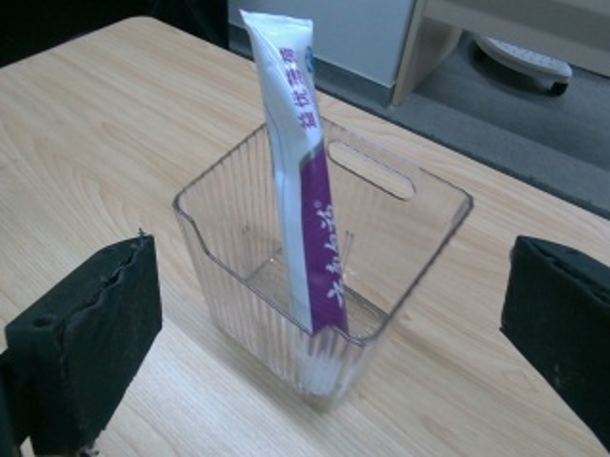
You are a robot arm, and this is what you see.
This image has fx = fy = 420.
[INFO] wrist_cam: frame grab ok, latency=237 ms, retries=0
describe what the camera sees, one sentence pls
A white and purple tube stands in a clear ribbed plastic bin on a light wood tabletop, with dark gripper fingers on either side.
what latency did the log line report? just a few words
237 ms
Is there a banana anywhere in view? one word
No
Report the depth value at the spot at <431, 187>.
Approximately 0.199 meters.
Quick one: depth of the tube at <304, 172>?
Approximately 0.198 meters.
